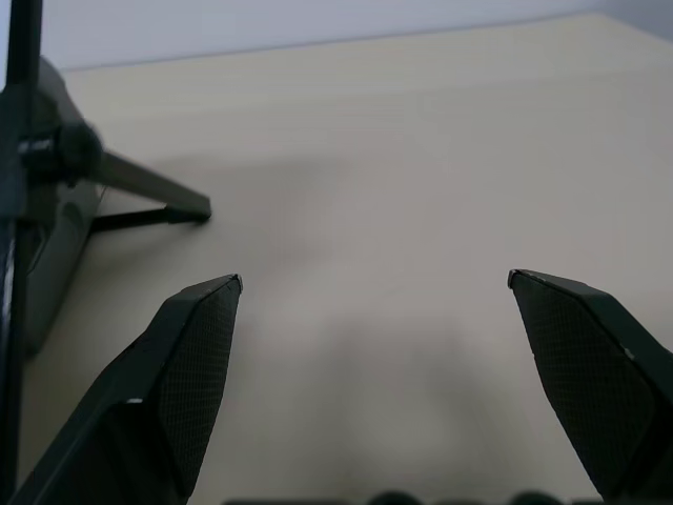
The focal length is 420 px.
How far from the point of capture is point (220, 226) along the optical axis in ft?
0.694

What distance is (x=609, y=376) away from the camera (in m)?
0.066

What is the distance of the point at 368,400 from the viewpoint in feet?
0.433

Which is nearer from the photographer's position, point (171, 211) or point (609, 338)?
point (609, 338)

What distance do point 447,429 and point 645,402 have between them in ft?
0.231

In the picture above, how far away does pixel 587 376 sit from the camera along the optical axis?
2.83 inches

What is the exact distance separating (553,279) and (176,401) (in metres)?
0.080

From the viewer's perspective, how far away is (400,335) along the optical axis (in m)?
0.149

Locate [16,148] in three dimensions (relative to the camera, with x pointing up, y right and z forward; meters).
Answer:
(0.023, -0.071, 0.092)

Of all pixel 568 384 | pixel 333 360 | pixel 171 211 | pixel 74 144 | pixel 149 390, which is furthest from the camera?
pixel 171 211

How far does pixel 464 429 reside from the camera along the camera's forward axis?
4.76 inches

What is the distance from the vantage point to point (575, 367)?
76mm

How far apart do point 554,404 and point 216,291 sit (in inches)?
2.88

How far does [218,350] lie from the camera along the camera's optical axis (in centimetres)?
8.6

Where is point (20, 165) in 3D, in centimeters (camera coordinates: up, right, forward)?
(2.0, -7.0, 9.2)

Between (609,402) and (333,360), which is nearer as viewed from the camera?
(609,402)

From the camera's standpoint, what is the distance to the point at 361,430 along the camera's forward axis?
4.90 inches

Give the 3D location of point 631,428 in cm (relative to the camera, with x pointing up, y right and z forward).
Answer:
(-2.7, 4.6, 6.2)

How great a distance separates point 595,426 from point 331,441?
2.86 inches

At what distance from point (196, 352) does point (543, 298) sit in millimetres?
72

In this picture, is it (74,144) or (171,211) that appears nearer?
(74,144)

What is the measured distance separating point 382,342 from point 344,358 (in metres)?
0.015

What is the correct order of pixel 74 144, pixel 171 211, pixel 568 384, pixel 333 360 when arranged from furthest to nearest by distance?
pixel 171 211 → pixel 333 360 → pixel 74 144 → pixel 568 384
